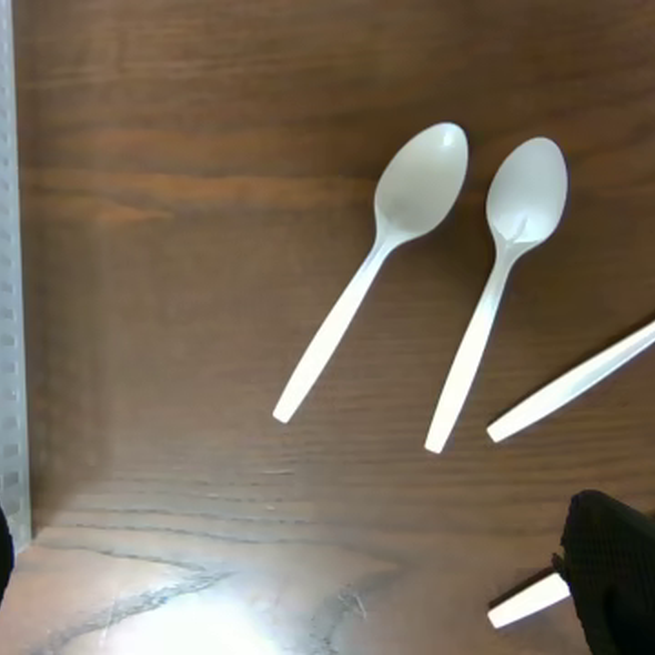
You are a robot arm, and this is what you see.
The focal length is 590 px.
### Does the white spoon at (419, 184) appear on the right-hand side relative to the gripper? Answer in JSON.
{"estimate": true}

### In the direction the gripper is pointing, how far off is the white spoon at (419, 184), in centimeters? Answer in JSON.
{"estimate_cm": 22.2}

